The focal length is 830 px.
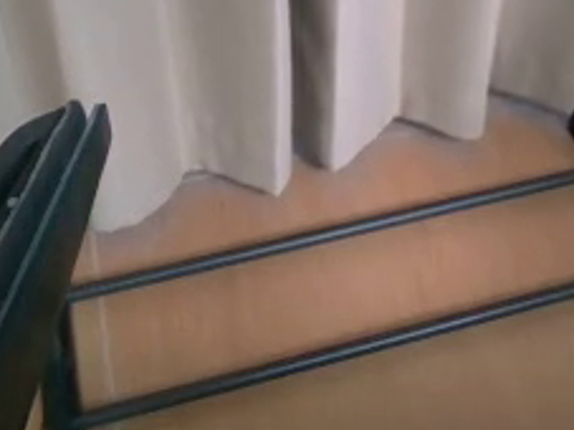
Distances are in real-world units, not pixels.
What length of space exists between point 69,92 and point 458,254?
0.510 meters

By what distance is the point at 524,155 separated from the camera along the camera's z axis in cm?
115.5

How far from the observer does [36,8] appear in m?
0.821

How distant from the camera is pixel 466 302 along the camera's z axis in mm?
1003

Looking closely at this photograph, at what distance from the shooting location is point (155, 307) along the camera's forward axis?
102.2cm

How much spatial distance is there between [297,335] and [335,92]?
29.0 cm

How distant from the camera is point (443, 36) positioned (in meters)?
1.012

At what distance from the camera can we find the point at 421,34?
3.361ft

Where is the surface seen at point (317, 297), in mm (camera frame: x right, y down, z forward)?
(38, 98, 1017)

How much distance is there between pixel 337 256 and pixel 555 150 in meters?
0.364

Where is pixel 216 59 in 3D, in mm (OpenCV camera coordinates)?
(-80, -181, 954)

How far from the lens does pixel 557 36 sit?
42.35 inches

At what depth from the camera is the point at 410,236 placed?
1071 mm

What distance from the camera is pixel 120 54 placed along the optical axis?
913 millimetres

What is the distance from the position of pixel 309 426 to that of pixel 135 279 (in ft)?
0.935

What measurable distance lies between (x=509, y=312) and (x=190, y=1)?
0.514 meters

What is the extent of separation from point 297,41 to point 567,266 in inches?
17.30

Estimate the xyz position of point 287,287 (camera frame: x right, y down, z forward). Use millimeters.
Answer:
(2, 86, 1031)
